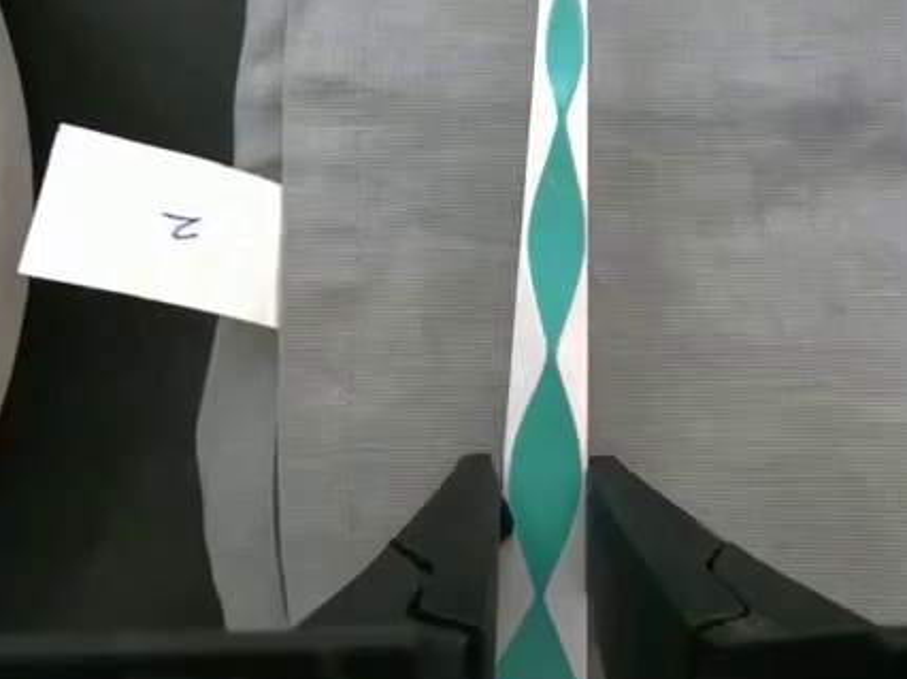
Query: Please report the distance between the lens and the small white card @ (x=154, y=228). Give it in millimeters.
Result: Roughly 112 millimeters from the viewpoint.
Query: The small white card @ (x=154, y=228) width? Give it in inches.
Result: Maybe 1.0 inches.
